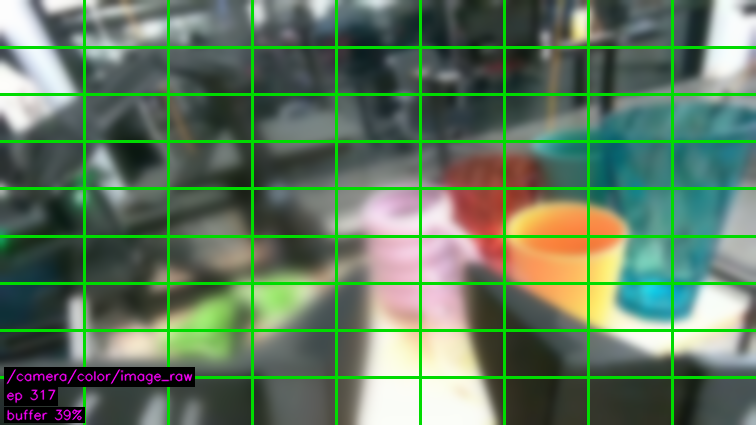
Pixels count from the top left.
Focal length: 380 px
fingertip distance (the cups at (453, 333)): 18.2 cm
